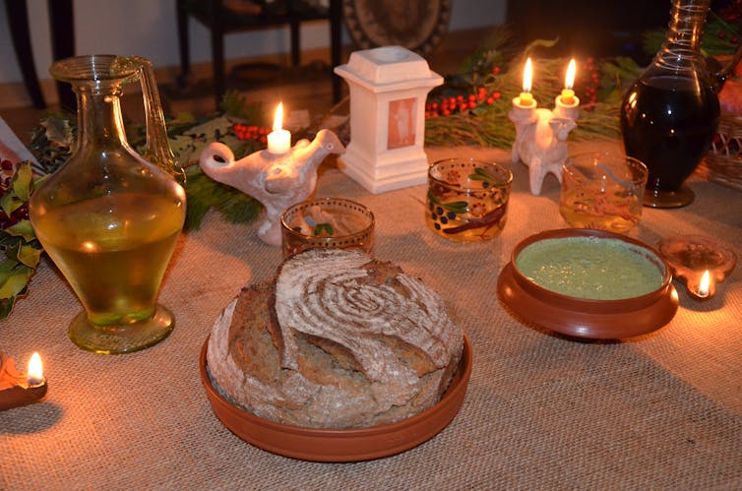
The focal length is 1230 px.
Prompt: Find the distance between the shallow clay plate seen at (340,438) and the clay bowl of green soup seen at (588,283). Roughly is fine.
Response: Close to 0.3 m.

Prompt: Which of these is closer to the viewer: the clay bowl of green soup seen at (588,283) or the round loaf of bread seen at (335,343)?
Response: Going with the round loaf of bread.

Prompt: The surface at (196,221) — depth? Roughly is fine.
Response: 1.5 m from the camera.

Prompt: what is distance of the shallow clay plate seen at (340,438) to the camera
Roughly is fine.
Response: Maybe 1.0 m.

